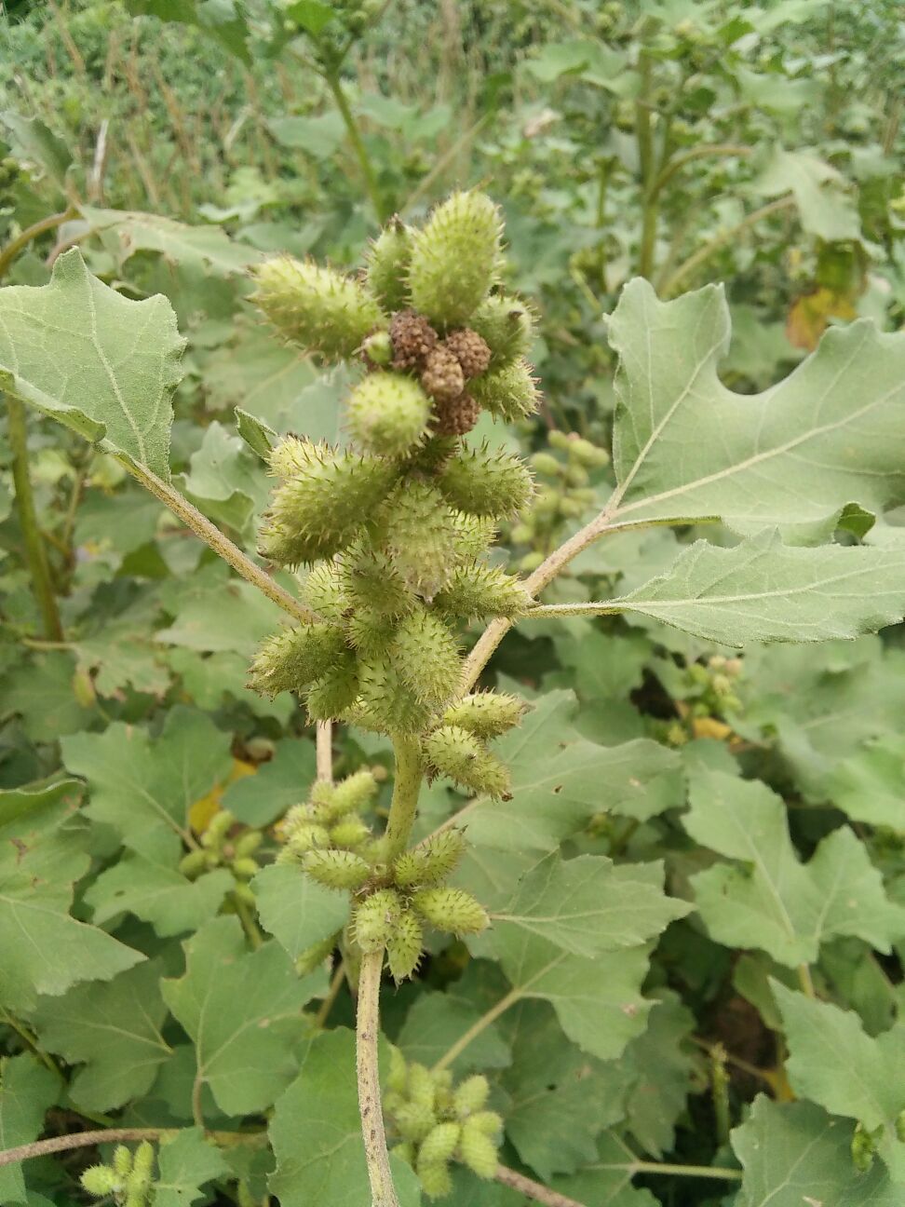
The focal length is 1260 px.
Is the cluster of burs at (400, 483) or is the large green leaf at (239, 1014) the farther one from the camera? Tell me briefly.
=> Probably the large green leaf.
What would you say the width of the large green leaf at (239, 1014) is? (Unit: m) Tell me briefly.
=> About 0.044 m across.
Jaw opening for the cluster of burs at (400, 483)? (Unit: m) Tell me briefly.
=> Around 0.043 m, I'd say.
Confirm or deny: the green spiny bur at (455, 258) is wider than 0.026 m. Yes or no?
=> no
